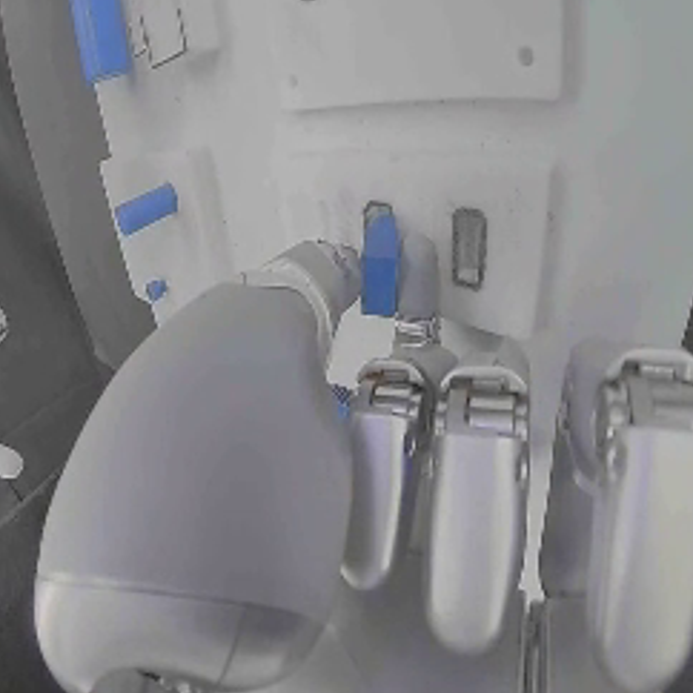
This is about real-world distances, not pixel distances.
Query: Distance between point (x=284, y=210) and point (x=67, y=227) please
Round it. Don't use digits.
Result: forty-six centimetres
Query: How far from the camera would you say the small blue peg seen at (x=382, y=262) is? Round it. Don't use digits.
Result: twelve centimetres
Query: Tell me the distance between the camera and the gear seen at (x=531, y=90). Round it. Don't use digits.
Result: gear not found
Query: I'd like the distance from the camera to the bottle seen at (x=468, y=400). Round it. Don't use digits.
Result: not in frame
